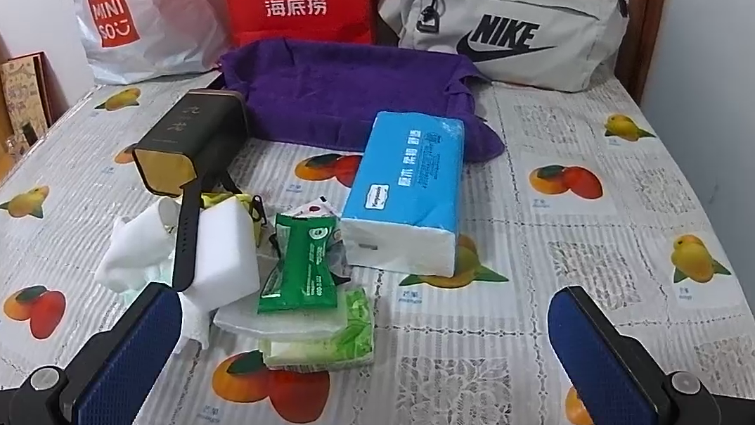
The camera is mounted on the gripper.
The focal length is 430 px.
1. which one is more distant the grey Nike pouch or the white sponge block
It's the grey Nike pouch.
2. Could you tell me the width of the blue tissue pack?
About 8.4 cm.
